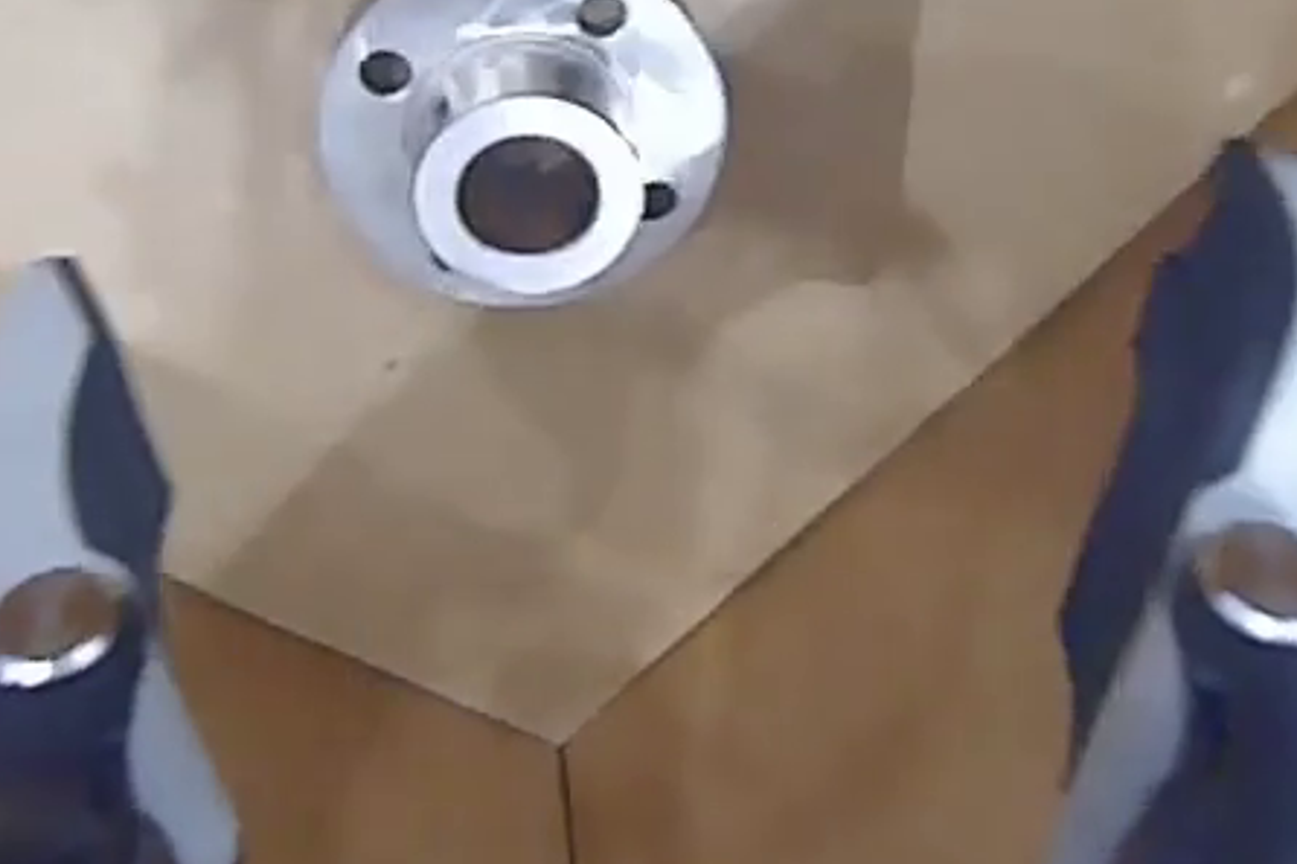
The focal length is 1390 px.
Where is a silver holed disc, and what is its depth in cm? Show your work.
Position in the image: (519, 106)
Edges: (318, 120), (725, 120)
Apparent size = 725 − 318 = 407 px
True size ≈ 5.6 cm
Depth = focal length × true size / apparent size = 1390 × 5.6 / 407 = 19.1 cm
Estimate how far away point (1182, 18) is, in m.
0.20
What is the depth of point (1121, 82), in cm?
20.6
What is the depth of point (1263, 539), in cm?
8.6
